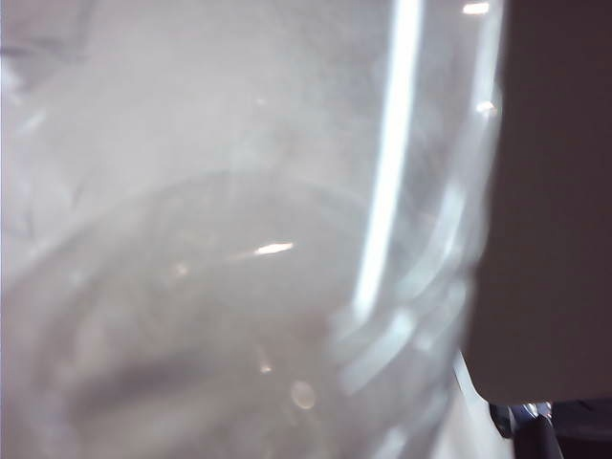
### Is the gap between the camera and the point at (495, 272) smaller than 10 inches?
No

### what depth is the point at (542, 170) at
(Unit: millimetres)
Maybe 465 millimetres.

